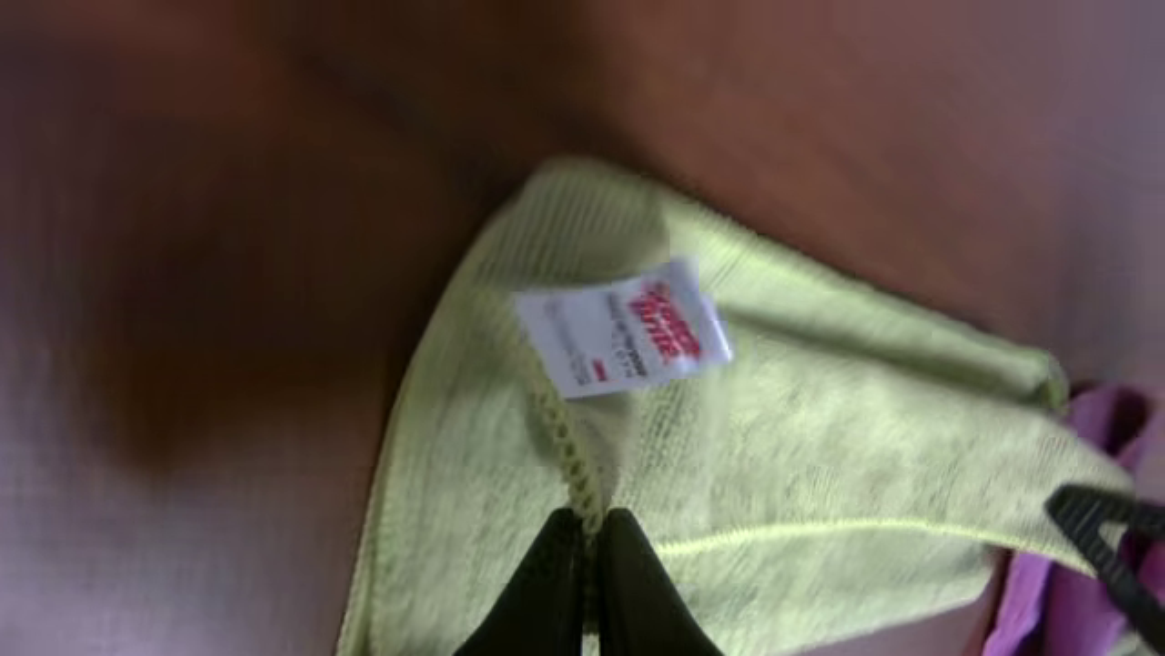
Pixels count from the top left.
object width the white tag = 1.0 inches.
the white tag distance from lens = 5.3 inches.
